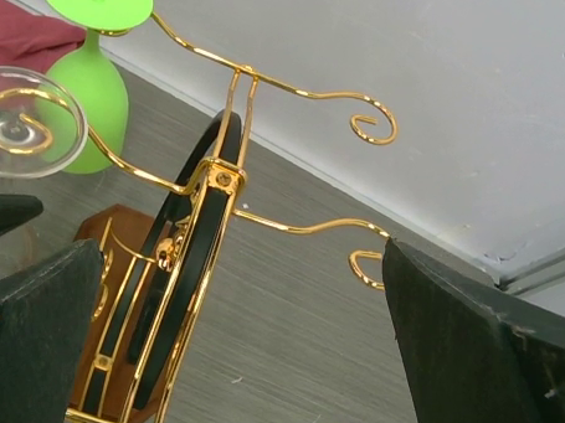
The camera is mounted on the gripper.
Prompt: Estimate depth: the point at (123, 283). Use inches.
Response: About 18.2 inches from the camera.

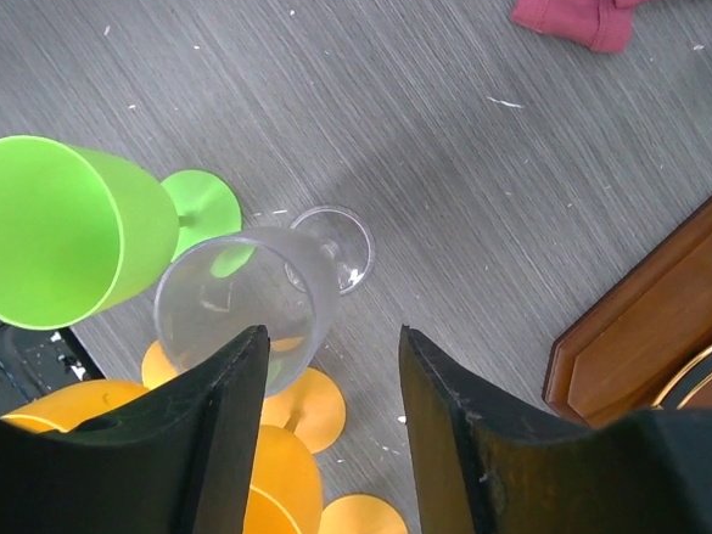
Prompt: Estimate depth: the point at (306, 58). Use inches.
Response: About 13.2 inches from the camera.

